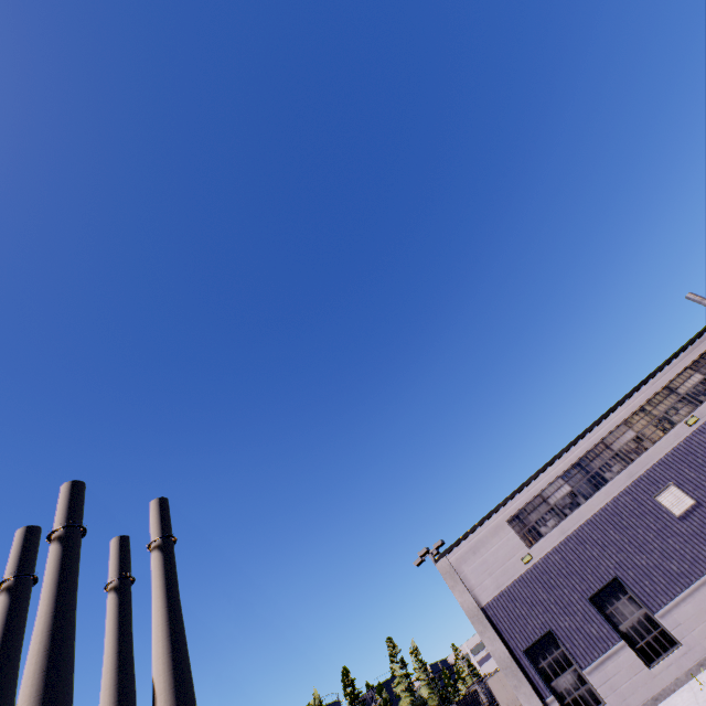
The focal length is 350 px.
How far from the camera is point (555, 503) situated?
16812 millimetres

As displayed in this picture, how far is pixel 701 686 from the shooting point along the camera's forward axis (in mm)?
11211

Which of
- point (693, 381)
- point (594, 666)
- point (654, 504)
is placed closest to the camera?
point (594, 666)

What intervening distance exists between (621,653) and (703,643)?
8.63ft

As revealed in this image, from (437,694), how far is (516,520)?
79.3 meters

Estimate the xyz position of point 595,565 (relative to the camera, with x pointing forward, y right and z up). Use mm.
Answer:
(14945, 10252, -8991)

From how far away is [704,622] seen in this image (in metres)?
12.7

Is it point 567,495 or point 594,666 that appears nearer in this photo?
point 594,666

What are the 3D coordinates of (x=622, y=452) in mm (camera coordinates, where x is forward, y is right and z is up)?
(16359, 12500, -4627)

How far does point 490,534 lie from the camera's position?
17.5 meters

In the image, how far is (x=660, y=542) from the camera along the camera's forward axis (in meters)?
14.2

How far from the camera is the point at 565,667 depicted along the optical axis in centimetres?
1411

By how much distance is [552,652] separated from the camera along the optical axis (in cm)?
1452

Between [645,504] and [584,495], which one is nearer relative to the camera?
[645,504]

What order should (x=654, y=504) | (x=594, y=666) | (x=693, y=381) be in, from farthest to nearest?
1. (x=693, y=381)
2. (x=654, y=504)
3. (x=594, y=666)

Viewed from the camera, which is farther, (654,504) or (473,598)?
(473,598)

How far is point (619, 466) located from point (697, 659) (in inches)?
265

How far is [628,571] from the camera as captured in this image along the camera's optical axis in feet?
47.0

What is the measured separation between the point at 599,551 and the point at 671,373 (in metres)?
8.88

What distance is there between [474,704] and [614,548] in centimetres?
7293

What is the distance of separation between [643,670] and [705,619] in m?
2.89

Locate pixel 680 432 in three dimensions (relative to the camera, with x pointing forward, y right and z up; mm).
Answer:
(15492, 14354, -3510)

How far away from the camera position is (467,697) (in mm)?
62281
